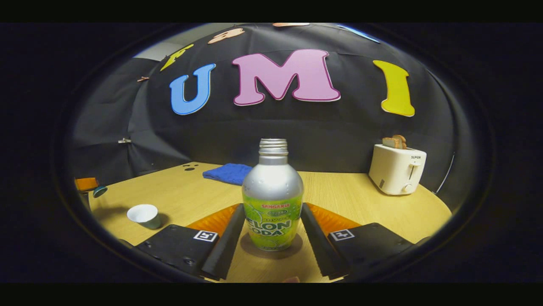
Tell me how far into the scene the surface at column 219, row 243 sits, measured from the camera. 6cm.
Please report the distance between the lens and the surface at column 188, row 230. 7cm.
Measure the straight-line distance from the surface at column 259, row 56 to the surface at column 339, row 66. 30cm.
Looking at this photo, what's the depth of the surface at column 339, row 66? 32cm.
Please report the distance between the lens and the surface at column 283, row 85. 41cm.
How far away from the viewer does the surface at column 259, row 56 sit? 37cm.
